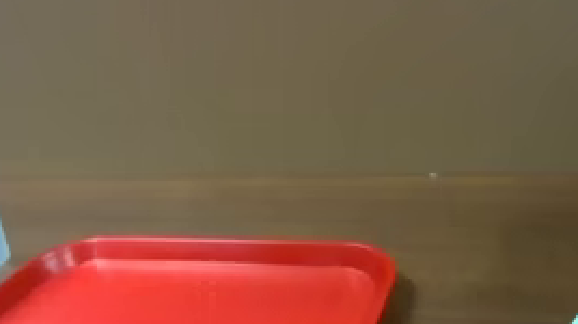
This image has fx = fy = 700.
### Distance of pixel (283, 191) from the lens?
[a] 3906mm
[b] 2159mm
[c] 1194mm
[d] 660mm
[d] 660mm

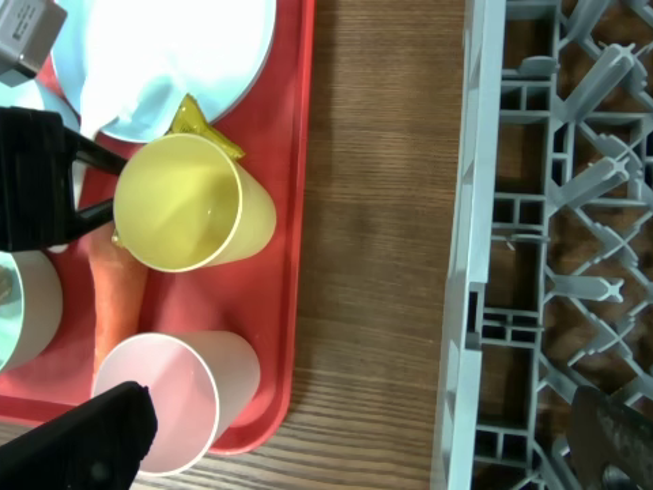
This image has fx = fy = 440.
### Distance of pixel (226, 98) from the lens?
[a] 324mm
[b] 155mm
[a] 324mm

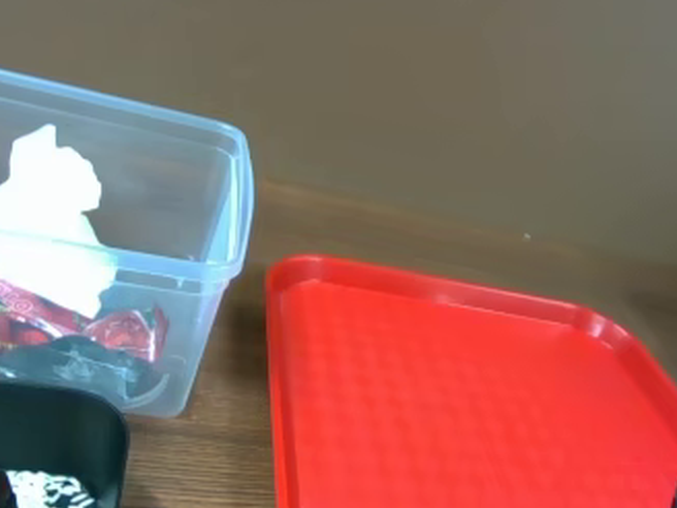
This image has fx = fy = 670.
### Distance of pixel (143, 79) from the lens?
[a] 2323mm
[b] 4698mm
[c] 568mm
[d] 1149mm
[c] 568mm

